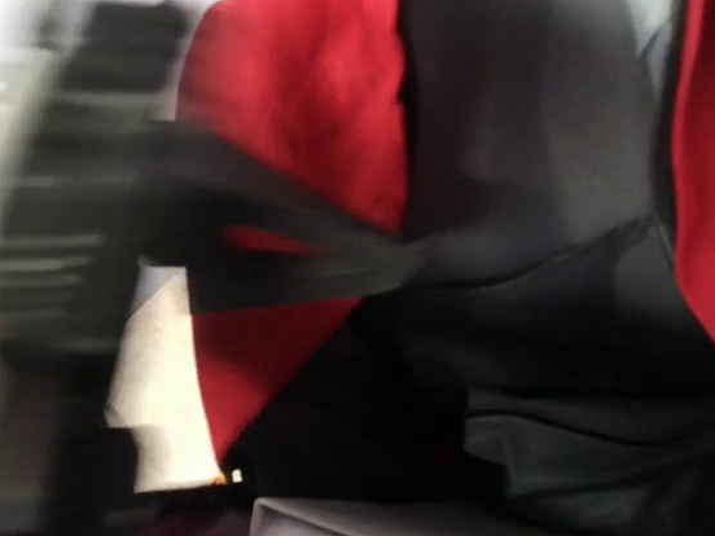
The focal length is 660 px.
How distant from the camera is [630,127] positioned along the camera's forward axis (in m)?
0.251

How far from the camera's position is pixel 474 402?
352 millimetres

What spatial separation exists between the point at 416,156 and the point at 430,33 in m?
0.056

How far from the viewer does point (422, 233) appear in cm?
31.4

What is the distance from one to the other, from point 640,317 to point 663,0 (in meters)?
0.137

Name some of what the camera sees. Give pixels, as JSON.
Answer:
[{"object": "black strap", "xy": [299, 251]}]

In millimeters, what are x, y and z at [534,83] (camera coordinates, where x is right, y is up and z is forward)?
(72, 75, 260)

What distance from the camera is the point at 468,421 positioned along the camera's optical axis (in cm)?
35.3

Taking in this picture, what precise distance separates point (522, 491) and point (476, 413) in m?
0.048

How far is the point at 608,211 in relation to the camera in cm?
27.1

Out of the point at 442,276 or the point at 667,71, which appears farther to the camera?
the point at 442,276

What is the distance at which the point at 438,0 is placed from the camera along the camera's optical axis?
0.261 metres

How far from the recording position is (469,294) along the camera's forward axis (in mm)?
321

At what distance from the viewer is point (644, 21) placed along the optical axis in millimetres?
232

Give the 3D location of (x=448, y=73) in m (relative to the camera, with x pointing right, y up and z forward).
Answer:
(0.039, 0.083, 0.274)

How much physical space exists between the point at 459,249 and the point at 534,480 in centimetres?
12.7

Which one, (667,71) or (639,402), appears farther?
(639,402)
